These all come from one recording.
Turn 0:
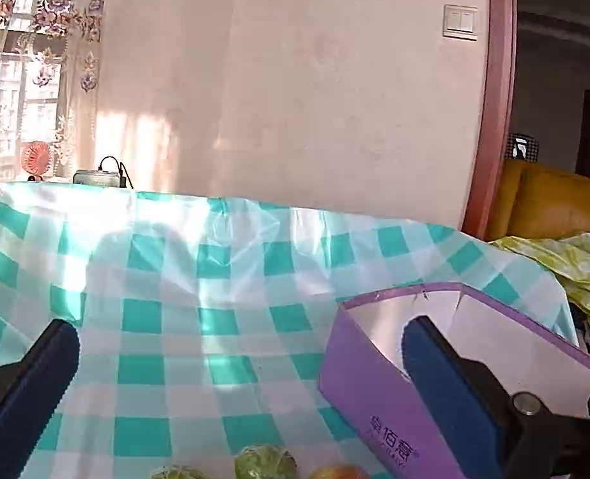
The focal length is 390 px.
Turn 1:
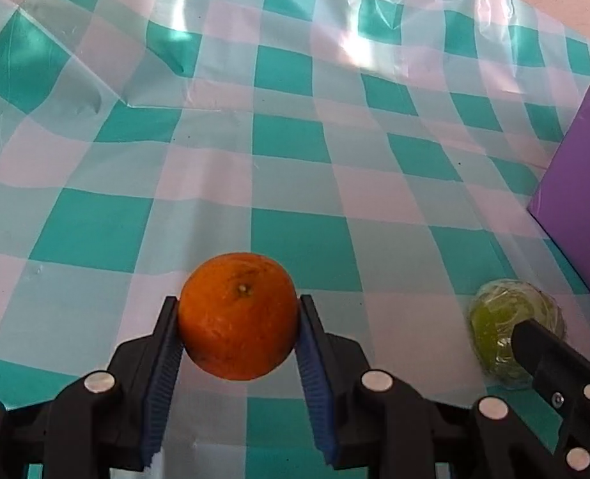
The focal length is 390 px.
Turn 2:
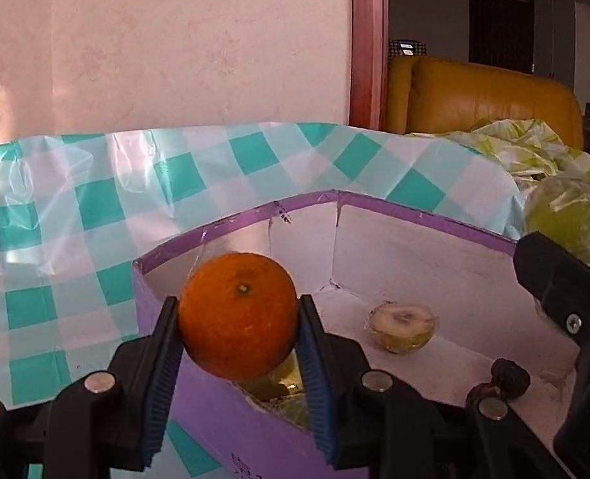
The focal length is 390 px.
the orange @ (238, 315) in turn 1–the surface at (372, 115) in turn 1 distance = 295 mm.
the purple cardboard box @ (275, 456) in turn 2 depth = 158 mm.
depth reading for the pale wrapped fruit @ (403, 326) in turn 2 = 335 mm.
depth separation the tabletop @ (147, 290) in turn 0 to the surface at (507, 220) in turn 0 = 861 mm.
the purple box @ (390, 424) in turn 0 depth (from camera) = 345 mm.
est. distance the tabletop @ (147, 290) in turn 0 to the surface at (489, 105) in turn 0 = 824 mm.
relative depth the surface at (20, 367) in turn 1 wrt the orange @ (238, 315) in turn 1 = 25 mm.
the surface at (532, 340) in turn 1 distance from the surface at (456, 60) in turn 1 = 404 mm.
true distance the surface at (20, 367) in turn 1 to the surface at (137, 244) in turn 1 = 85 mm.
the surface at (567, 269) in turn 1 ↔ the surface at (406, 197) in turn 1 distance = 142 mm.
